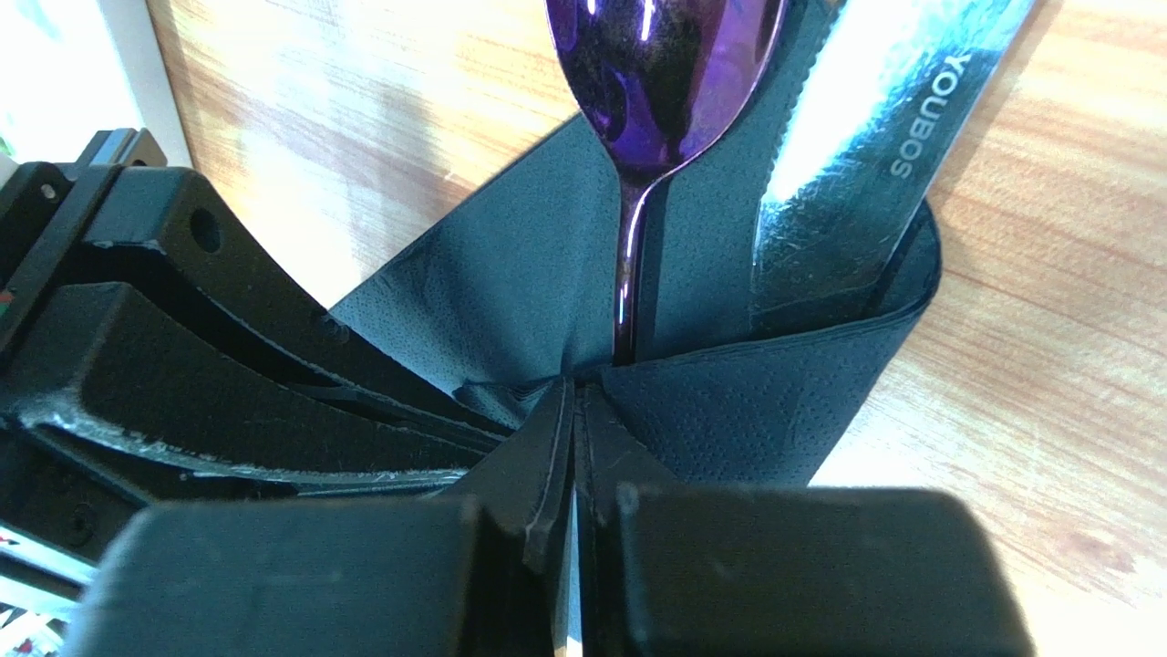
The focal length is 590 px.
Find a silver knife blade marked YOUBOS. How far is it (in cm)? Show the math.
Pixel: (878, 151)
Edges: (796, 100), (934, 177)
Apparent size = √((934 - 796)² + (177 - 100)²) = 158 px
Real size ≈ 2.2 cm
Distance = focal length · real size / apparent size = 590 · 2.2 / 158 = 8.2 cm
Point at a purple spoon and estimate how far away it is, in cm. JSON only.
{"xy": [669, 69], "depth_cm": 9.1}
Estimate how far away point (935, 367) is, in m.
0.097
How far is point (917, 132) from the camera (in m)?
0.080
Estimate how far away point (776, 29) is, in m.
0.082
